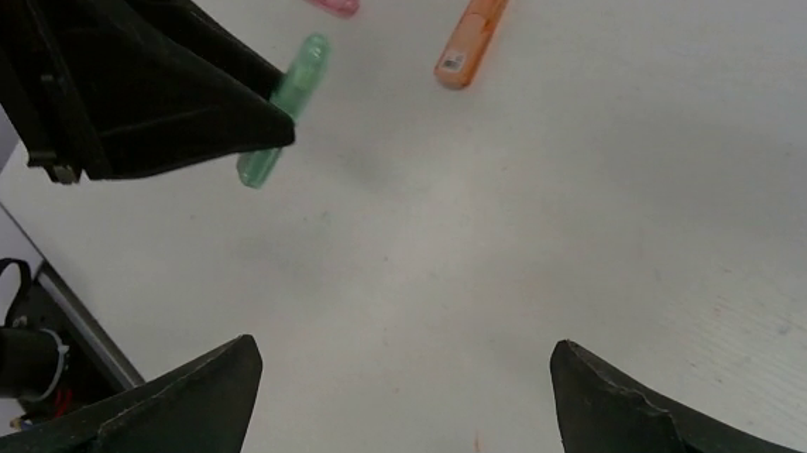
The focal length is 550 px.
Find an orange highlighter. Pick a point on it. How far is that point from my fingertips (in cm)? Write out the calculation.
Where the fingertips would meet: at (404, 352), depth ≈ 14.9 cm
Orange highlighter: at (463, 52), depth ≈ 37.1 cm
Ahead = object depth − fingertip depth = 37.1 − 14.9 = 22.2 cm
Right of the fingertips ≈ 3.0 cm
Down from the fingertips ≈ -17.7 cm
Distance = √(ahead² + right² + down²) = √(22.2² + 3.0² + (-17.7)²) = 28.6 cm
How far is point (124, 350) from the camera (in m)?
0.48
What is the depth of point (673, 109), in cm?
31.5
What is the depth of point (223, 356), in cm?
12.7
